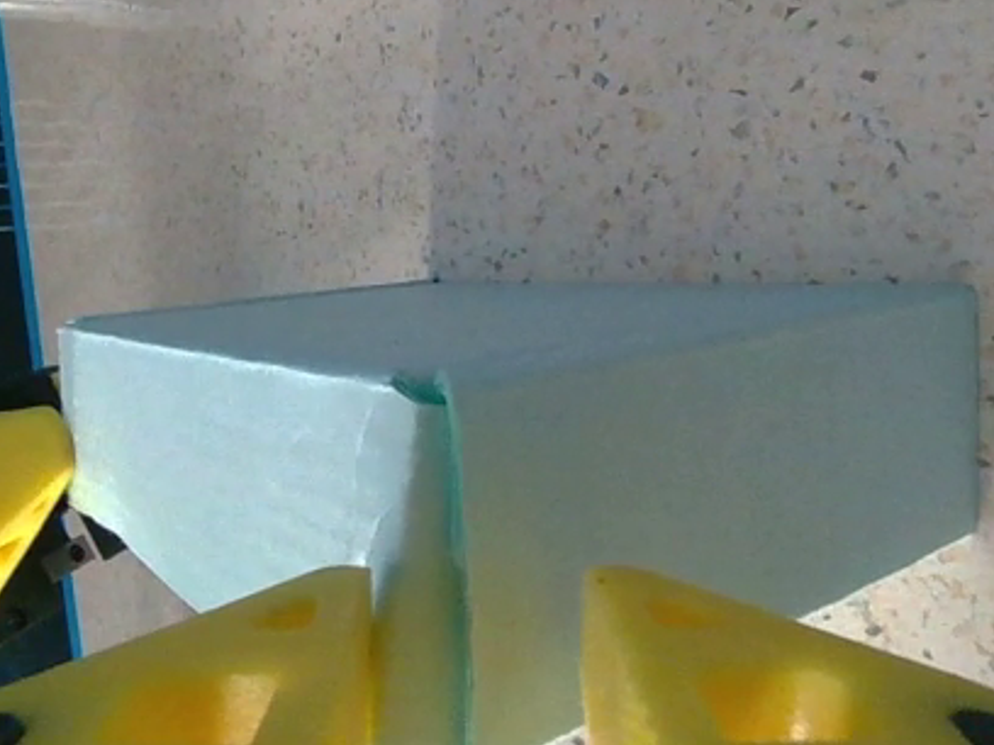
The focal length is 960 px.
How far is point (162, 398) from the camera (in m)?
0.154
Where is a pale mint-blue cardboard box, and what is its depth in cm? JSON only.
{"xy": [763, 444], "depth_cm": 12.2}
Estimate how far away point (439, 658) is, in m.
0.097
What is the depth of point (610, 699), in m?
0.075
